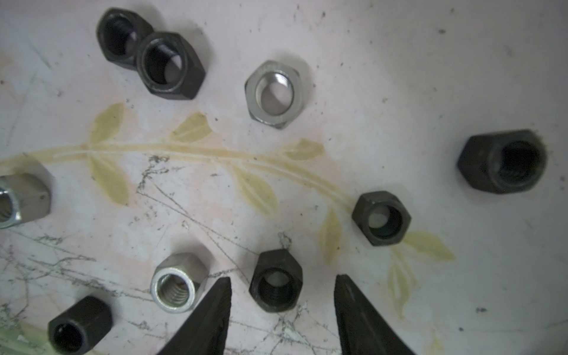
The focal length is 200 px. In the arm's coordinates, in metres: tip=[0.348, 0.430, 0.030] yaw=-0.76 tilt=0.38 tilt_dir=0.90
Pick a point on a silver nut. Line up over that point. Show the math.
Silver nut: at (175, 282)
Where the gripper would land: (282, 279)
Gap right in the picture ≈ -0.057 m
Gap up in the picture ≈ -0.005 m
Picture right, in the arm's axes = (cos(yaw), sin(yaw)) = (cos(-0.76), sin(-0.76)) = (0.725, -0.689)
Picture up, in the arm's axes = (-sin(yaw), cos(yaw)) = (0.689, 0.725)
Move = gap right × picture right + gap up × picture up = -0.057 × (0.725, -0.689) + (-0.005) × (0.689, 0.725) = (-0.045, 0.036) m
Goal = tip + move = (0.348, 0.430) + (-0.045, 0.036) = (0.303, 0.466) m
Length of the move = √((-0.045)² + 0.036²) = 0.058 m
Already lined up (within 0.02 m)? 0.058 ≥ 0.02, so no
